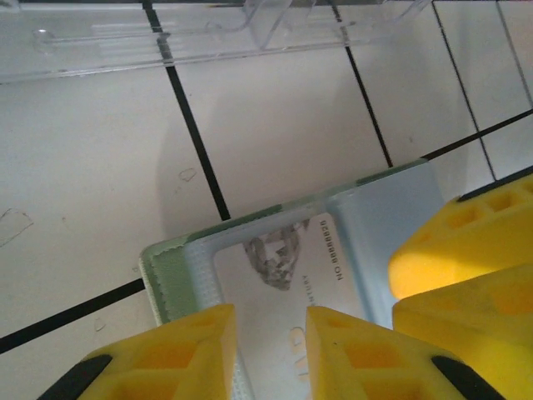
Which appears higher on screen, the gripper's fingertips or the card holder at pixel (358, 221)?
the card holder at pixel (358, 221)
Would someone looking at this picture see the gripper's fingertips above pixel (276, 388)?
yes
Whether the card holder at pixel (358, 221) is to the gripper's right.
yes
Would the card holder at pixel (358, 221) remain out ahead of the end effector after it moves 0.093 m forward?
no
